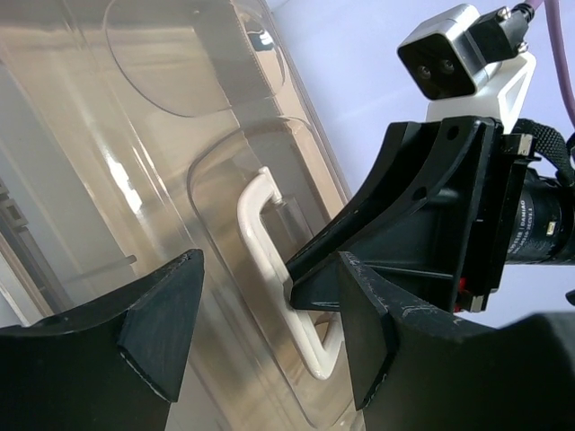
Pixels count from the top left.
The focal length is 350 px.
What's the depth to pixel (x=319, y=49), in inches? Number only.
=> 27
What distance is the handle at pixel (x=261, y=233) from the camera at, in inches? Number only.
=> 7
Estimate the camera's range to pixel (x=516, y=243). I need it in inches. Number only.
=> 7
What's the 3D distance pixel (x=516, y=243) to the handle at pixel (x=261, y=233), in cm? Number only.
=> 14
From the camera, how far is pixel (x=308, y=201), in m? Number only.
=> 0.24
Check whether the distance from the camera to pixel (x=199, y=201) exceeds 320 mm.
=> No
